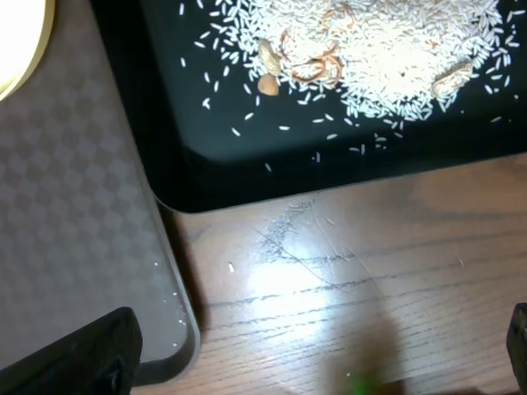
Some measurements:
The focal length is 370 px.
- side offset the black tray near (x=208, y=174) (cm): left by 7.5
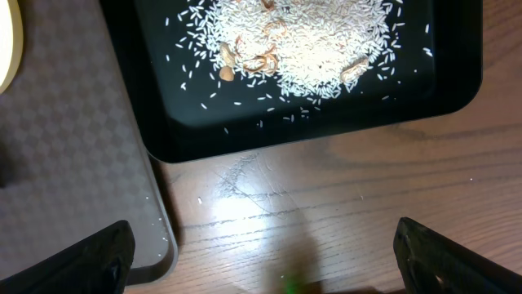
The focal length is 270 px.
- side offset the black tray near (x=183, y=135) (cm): left by 7.4
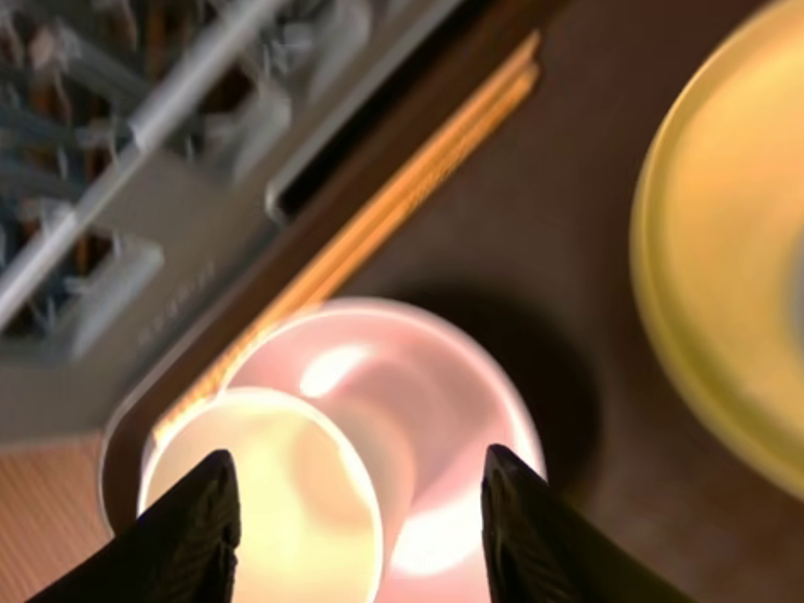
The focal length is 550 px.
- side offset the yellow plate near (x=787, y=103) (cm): right by 15.3
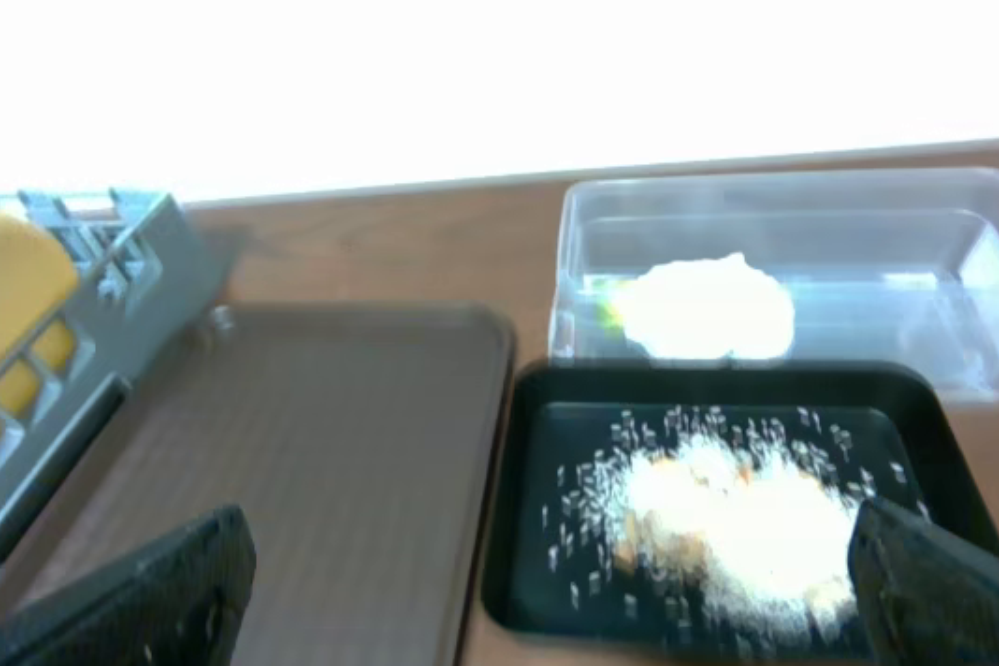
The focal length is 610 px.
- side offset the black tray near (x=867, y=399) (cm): right by 22.3
